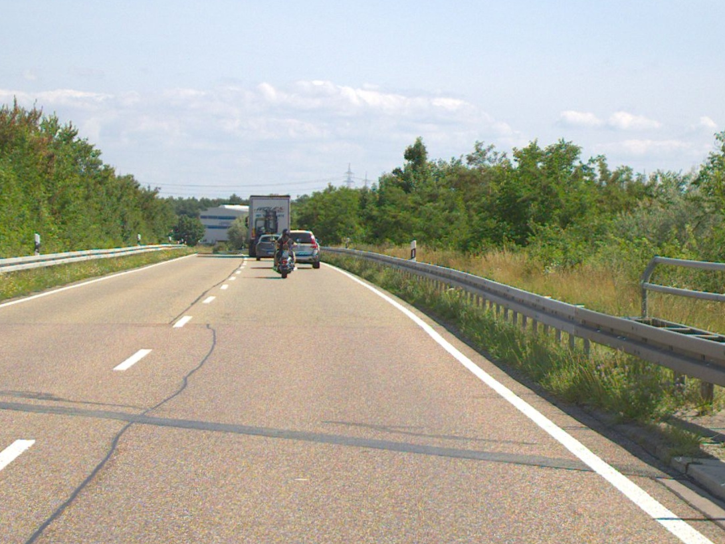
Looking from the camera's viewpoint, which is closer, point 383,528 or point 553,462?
point 383,528

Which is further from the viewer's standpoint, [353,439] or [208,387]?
[208,387]

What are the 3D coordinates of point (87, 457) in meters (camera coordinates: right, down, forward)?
(-1.83, 1.23, 15.17)

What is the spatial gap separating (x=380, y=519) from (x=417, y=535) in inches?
28.3

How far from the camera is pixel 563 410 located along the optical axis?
1987 centimetres

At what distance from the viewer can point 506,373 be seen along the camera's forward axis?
2513 centimetres

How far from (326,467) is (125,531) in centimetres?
350

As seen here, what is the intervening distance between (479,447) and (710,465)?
2289 mm

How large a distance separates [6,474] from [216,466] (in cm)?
141

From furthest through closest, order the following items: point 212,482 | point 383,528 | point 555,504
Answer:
point 212,482 → point 555,504 → point 383,528

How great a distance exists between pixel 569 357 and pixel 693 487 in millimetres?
10484

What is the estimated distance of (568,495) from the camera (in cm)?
1337

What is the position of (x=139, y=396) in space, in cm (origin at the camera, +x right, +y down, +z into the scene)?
(-204, 114, 2084)

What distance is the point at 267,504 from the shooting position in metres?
12.7

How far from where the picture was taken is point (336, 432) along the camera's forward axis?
17.3 m

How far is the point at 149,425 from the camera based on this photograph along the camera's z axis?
57.9 ft

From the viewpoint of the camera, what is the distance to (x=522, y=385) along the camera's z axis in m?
23.2

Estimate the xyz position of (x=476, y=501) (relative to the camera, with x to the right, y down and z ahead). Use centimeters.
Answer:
(65, 129, 1299)

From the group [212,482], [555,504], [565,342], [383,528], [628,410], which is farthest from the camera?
[565,342]

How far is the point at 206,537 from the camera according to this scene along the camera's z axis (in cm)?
1122

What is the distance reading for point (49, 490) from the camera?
13.3m

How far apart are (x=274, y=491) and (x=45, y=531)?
85.3 inches

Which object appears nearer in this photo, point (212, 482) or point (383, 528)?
point (383, 528)
